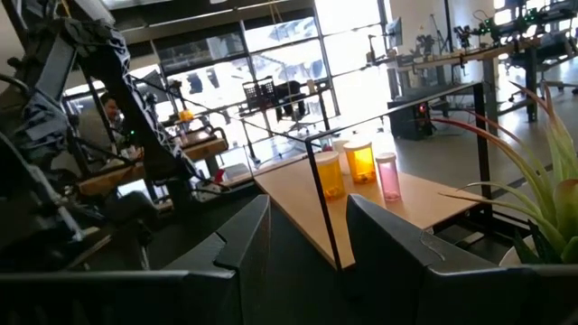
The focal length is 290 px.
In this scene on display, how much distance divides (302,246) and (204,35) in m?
4.315

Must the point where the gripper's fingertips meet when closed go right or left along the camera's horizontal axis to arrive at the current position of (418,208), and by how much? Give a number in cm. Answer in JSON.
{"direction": "right", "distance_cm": 15.3}

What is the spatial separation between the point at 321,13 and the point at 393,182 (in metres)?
4.546

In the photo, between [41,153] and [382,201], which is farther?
[382,201]

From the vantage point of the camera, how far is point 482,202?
0.342 meters

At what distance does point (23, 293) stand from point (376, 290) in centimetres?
7.6

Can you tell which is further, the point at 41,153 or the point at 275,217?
the point at 275,217

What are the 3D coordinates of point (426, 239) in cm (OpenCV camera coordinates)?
(3.3, 1.9, 7.1)

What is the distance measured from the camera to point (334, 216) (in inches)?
16.15

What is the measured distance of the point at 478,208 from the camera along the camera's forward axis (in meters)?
0.364

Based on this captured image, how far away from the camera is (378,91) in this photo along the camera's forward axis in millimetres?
4587

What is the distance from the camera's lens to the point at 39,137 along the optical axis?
330 mm

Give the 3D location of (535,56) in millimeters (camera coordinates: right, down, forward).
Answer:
(2852, -1236, 3365)

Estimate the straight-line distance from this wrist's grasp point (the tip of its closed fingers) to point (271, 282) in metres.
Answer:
0.323

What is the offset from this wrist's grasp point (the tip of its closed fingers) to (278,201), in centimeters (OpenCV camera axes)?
(-2.9, 4.8, 39.6)

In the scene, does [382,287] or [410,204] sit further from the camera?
[410,204]

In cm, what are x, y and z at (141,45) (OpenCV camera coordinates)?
(-201.9, -160.4, 397.6)

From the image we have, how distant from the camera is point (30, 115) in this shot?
0.339 meters

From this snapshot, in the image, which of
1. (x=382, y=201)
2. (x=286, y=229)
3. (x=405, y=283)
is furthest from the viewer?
(x=286, y=229)

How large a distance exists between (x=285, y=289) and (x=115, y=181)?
166.5 centimetres

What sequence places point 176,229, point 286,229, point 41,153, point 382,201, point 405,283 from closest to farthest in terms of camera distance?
point 405,283 < point 41,153 < point 382,201 < point 286,229 < point 176,229

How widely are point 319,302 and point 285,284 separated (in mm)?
60

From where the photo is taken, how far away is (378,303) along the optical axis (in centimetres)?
8.1

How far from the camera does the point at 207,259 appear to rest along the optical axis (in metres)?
0.061

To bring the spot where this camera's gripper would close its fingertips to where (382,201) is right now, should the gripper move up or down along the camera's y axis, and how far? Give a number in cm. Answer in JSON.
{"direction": "down", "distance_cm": 3.5}

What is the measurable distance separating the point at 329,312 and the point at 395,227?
0.278m

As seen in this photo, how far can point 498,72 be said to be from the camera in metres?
3.676
